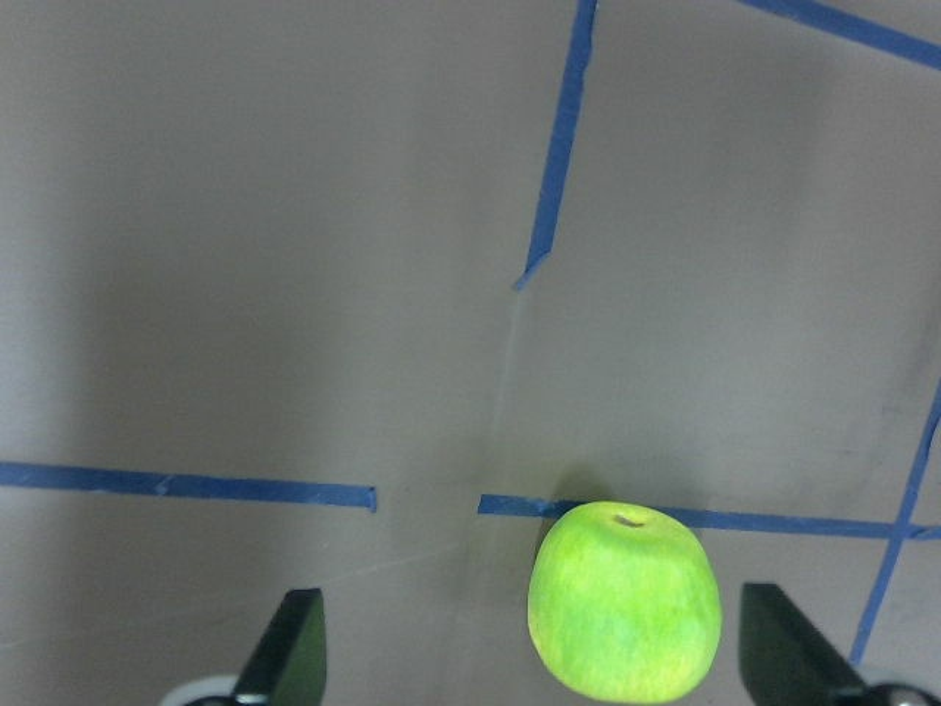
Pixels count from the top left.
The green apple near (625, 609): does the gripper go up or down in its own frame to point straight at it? Down.
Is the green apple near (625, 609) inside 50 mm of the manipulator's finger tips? No.
